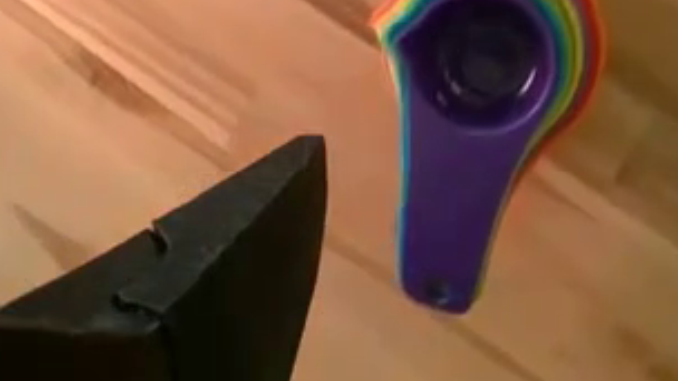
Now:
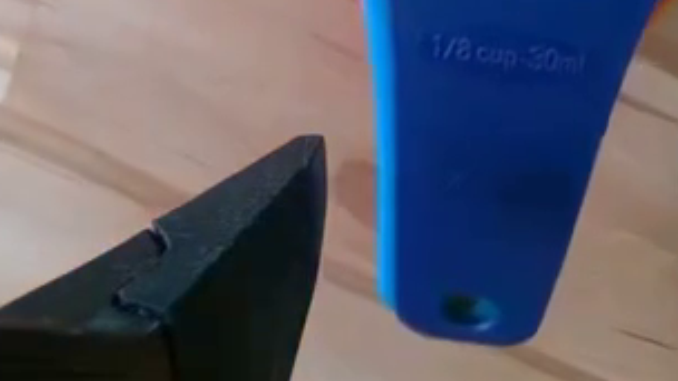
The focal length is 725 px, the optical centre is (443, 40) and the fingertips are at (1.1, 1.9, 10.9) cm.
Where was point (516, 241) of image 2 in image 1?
[459, 251]
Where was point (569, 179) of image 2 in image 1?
[482, 221]
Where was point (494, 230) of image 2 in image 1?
[448, 244]
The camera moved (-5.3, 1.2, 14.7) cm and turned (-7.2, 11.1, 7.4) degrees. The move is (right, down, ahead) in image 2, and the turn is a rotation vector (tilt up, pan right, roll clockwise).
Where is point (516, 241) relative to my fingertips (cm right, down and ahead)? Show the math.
Same point in image 1: (459, 251)
Lens distortion: small
With the camera's turn undone = (459, 251) rotated by (7.2, -11.1, -7.4) degrees = (340, 162)
Disparity in x = 340 - 516 = -176 px
Pixels from centre = 340 - 443 = -103 px
Depth = (focal length * move right - pixels from centre * move ahead) / disparity = (725 * (-5.3) - (-103) * 14.7) / (-176) = (-3842.5 - (-1514.1)) / (-176) = -2328.4 / (-176) = 13.2 cm
Right of the camera = (x - centre x) * depth / focal length = (516 - 443) * 13.2 / 725 = 1.3 cm
Down from the camera = (y - centre y) * depth / focal length = (241 - 40) * 13.2 / 725 = 3.7 cm
From the fingertips = (right, down, depth) - fingertips = (1.3, 3.7, 13.2) - (1.1, 1.9, 10.9) = (0.2, 1.8, 2.3) cm
Between the fingers? no
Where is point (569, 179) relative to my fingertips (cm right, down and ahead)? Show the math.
Same point in image 1: (482, 221)
Lens distortion: small
With the camera's turn undone = (482, 221) rotated by (7.2, -11.1, -7.4) degrees = (359, 130)
Disparity in x = 359 - 569 = -210 px
Pixels from centre = 359 - 443 = -84 px
Depth = (focal length * move right - pixels from centre * move ahead) / disparity = (725 * (-5.3) - (-84) * 14.7) / (-210) = (-3842.5 - (-1234.8)) / (-210) = -2607.7 / (-210) = 12.4 cm
Right of the camera = (x - centre x) * depth / focal length = (569 - 443) * 12.4 / 725 = 2.2 cm
Down from the camera = (y - centre y) * depth / focal length = (179 - 40) * 12.4 / 725 = 2.4 cm
From the fingertips = (right, down, depth) - fingertips = (2.2, 2.4, 12.4) - (1.1, 1.9, 10.9) = (1.1, 0.5, 1.5) cm
Between the fingers? maybe
